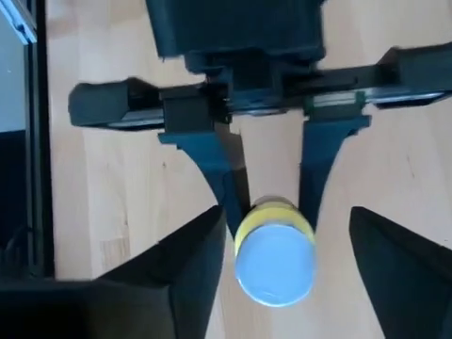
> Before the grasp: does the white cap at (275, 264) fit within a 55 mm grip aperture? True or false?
true
